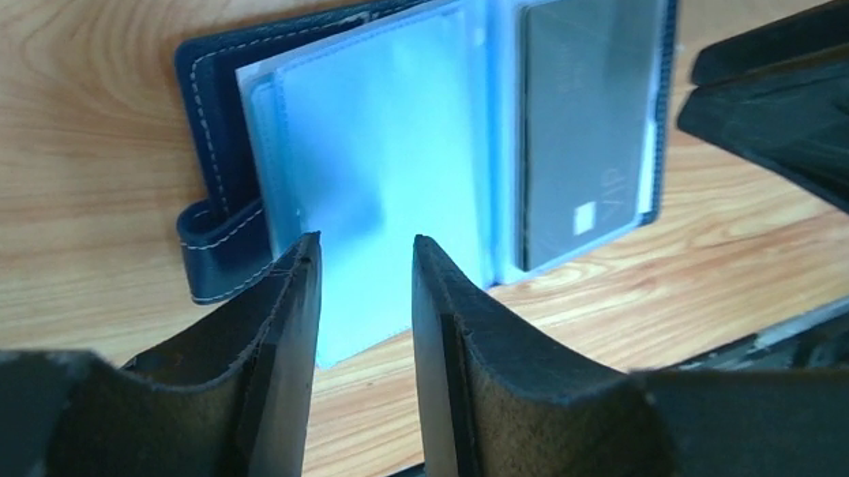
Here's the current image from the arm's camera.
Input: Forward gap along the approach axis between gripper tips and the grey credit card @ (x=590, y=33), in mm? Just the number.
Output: 60
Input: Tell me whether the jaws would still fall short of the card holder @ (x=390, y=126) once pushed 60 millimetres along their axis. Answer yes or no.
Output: no
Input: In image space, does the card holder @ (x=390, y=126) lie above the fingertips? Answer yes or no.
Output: yes
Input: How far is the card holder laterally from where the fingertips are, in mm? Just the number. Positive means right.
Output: 6
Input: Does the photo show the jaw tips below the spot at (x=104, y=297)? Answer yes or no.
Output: no
